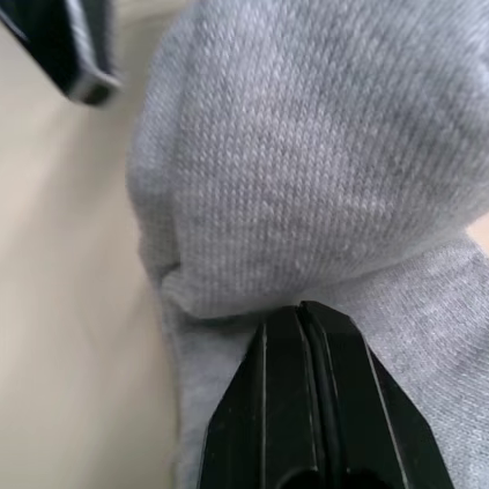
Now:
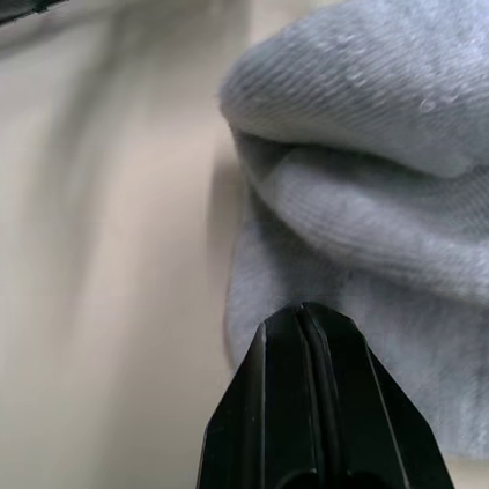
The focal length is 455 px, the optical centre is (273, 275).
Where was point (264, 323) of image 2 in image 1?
on the gripper
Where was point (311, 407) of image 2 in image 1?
on the gripper
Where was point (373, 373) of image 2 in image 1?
on the gripper
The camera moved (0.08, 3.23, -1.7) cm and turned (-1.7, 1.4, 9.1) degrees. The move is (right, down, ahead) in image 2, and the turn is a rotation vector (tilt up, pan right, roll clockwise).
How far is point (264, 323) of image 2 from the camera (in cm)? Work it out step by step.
Same point in image 1: it moves with the camera, so can't triangulate
Estimated depth ≈ 8.3 cm
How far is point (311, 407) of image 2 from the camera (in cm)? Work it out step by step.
Same point in image 1: it moves with the camera, so can't triangulate
Estimated depth ≈ 6.2 cm
